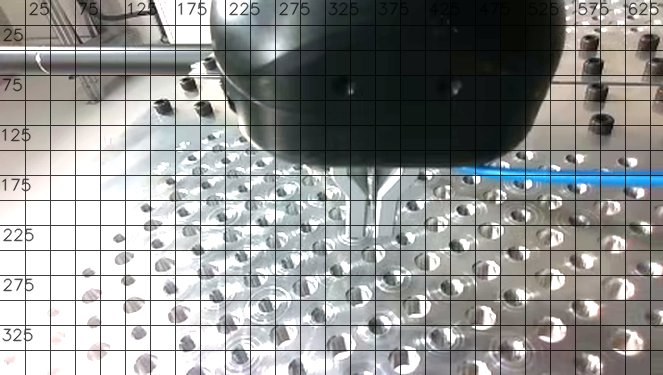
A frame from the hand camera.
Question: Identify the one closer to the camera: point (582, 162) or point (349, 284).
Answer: Point (349, 284)

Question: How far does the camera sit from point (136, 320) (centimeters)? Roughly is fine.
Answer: 17 cm

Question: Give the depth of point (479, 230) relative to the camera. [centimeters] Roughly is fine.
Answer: 18 cm

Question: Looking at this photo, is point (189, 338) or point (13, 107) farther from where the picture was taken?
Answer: Point (13, 107)

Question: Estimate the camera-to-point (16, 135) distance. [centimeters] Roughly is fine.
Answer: 193 cm

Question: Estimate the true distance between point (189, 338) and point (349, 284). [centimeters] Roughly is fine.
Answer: 6 cm

